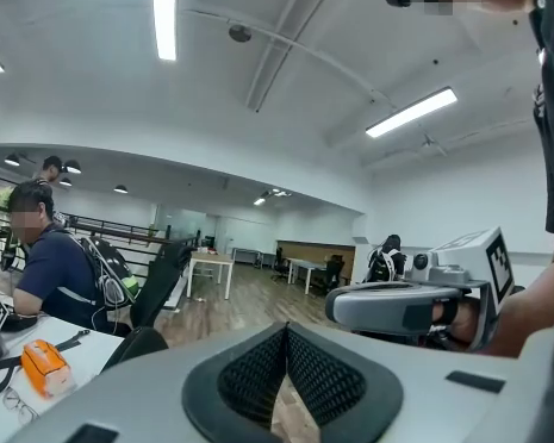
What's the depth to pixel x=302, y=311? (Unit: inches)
123.0 in.
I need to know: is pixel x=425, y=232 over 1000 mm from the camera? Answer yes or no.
Yes.
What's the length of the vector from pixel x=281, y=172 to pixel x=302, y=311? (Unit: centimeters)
259.7 cm.
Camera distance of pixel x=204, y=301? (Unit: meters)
2.848 m.
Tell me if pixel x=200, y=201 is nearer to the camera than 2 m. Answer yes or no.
No.
